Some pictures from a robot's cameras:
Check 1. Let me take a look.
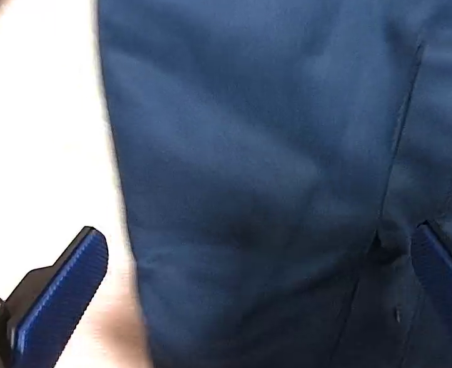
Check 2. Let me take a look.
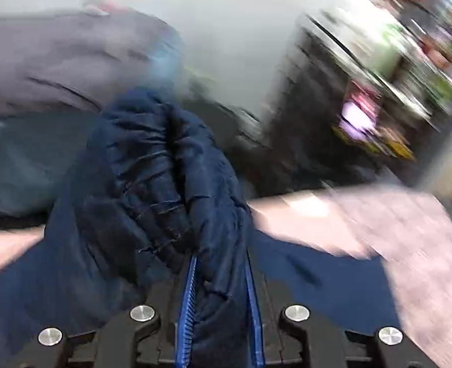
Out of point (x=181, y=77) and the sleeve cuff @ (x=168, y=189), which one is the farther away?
Point (x=181, y=77)
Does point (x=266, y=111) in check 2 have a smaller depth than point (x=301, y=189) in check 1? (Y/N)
N
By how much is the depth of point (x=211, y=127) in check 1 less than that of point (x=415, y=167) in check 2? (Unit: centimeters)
177.0 cm
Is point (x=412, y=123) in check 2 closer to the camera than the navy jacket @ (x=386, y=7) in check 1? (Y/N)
N
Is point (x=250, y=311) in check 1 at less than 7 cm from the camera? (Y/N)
N
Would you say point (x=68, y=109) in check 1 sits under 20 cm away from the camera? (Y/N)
Y
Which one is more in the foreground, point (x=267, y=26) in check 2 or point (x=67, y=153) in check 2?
Point (x=67, y=153) in check 2
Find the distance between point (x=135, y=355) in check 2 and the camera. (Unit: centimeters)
Roughly 6.5 cm
